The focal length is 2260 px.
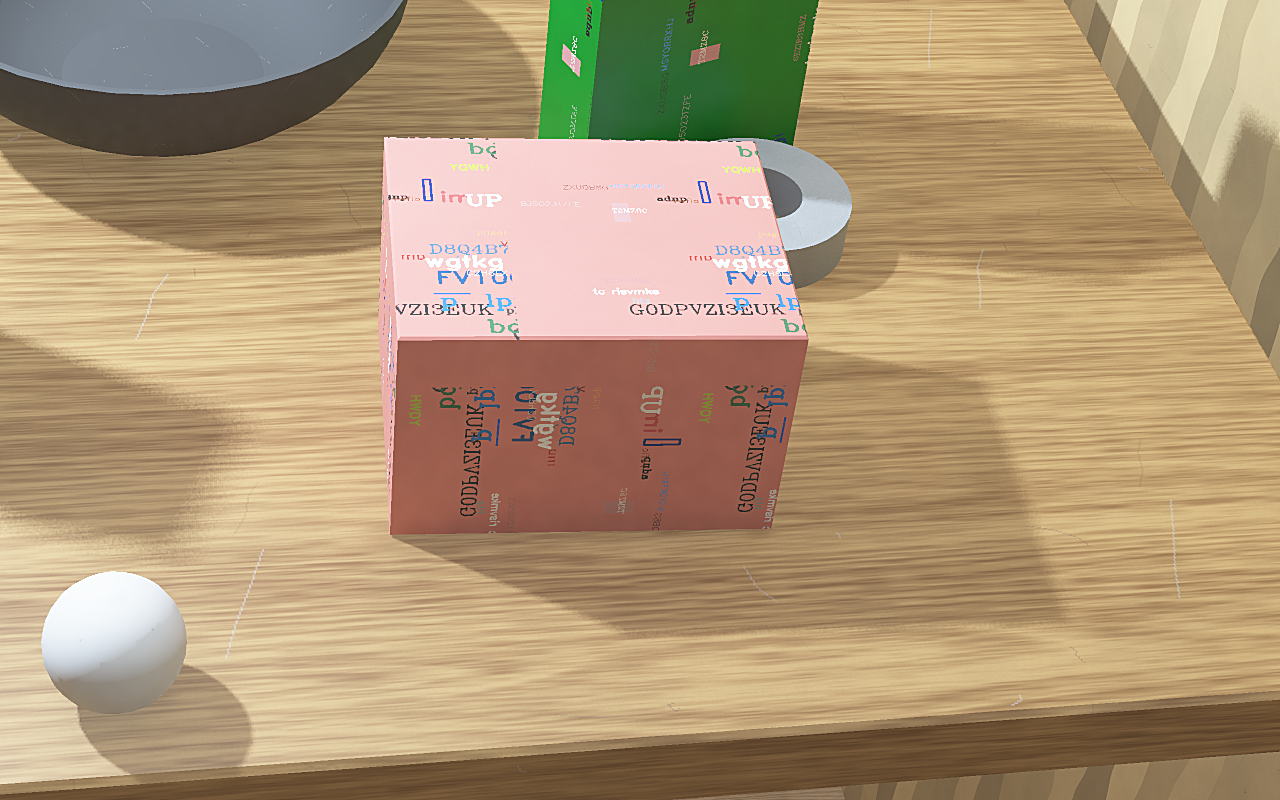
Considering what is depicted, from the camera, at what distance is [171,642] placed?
62.6cm

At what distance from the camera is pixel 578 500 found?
704 millimetres

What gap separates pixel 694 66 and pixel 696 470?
18.9 centimetres

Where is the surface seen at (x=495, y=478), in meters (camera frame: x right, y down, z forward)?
(-0.044, 0.024, 0.693)

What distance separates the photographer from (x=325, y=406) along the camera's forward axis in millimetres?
746

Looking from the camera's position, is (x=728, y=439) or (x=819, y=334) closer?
(x=728, y=439)

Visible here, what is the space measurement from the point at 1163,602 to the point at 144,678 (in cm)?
31.7

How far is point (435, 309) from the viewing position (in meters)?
0.661

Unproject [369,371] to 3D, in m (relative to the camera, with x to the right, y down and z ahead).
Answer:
(-0.091, -0.010, 0.761)

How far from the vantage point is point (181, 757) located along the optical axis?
2.075ft

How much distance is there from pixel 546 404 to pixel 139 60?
0.957 feet

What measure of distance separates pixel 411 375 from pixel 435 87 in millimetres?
256

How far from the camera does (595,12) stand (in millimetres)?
786

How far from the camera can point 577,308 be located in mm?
668

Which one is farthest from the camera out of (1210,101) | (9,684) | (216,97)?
(1210,101)

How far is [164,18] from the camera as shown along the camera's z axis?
2.946 ft

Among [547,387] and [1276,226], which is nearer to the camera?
[547,387]
